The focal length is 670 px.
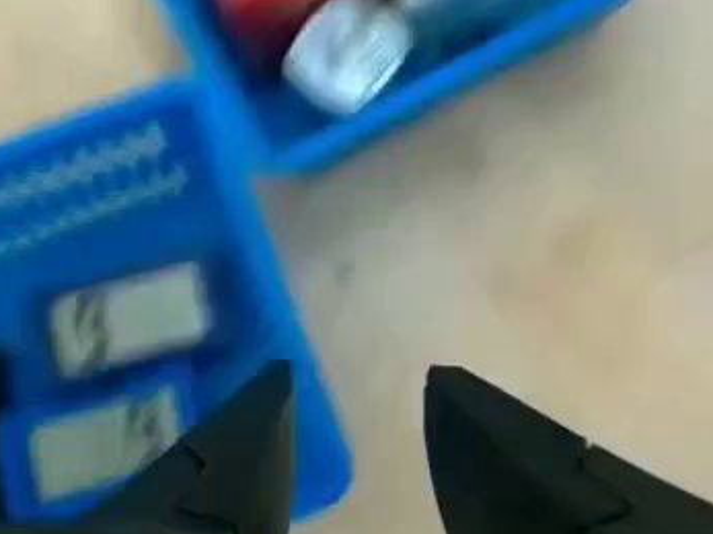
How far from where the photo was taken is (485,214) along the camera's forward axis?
22.5 centimetres

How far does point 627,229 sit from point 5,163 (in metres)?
0.190

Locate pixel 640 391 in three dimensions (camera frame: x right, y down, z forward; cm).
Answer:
(8.8, 3.9, 21.6)

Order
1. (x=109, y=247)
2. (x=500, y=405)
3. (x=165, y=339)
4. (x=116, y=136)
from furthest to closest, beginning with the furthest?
(x=109, y=247)
(x=165, y=339)
(x=116, y=136)
(x=500, y=405)

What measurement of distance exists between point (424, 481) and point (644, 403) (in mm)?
73

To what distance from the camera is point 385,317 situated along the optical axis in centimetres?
21.9

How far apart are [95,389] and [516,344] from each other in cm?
13.7

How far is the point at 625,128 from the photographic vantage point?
0.231 meters

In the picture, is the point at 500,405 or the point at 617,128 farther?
the point at 617,128

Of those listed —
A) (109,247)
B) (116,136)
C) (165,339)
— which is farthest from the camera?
(109,247)

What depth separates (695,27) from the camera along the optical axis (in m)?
0.237

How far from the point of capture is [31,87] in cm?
23.4

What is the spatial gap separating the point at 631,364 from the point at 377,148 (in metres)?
0.107

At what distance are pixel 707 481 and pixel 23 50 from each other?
0.901 ft

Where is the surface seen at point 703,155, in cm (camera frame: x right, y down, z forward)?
(11.3, -3.7, 22.9)

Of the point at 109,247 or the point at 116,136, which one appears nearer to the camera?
the point at 116,136

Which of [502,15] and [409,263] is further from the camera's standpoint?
[409,263]

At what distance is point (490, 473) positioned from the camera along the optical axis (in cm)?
7.8

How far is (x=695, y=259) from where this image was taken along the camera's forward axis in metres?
0.223

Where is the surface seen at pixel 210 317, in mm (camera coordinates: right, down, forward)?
(-45, 15, 200)

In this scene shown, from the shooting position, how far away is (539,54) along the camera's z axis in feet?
0.771

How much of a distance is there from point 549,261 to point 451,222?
34mm

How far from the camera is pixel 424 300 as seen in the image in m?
0.220
